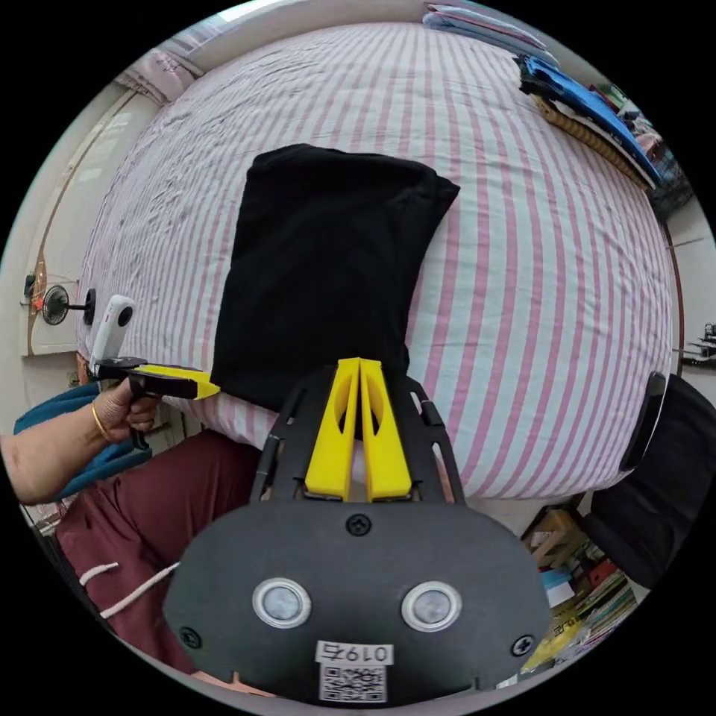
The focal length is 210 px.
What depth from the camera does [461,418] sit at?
0.754ft

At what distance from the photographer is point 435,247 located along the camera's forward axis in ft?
0.73

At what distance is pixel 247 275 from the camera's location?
0.823 feet

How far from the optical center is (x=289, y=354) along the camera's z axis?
0.813 feet

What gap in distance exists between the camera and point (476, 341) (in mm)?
224

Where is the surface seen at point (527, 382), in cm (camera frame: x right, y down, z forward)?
(20.6, 2.4, 21.0)

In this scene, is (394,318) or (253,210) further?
(253,210)

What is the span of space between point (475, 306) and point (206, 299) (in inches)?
16.07

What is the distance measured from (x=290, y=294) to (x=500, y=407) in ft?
0.96

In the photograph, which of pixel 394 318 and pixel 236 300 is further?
pixel 236 300

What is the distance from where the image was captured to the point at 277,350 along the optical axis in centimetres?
25.0

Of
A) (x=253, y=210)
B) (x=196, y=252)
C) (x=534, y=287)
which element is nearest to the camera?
(x=534, y=287)

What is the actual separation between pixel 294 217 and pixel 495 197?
10.80 inches

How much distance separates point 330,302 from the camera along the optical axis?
0.23 meters

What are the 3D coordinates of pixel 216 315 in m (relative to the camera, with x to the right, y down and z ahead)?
(-0.234, -0.077, 0.287)

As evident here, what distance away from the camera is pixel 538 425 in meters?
0.21

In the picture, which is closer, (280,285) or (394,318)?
(394,318)

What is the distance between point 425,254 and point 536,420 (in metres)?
0.25

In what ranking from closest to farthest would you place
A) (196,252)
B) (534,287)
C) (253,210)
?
(534,287) < (253,210) < (196,252)

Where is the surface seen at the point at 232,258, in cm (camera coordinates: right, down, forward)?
(-19.2, -15.7, 25.5)

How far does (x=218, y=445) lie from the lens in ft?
1.15

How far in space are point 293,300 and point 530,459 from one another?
0.38 metres

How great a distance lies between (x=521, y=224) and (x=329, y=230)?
0.25 metres
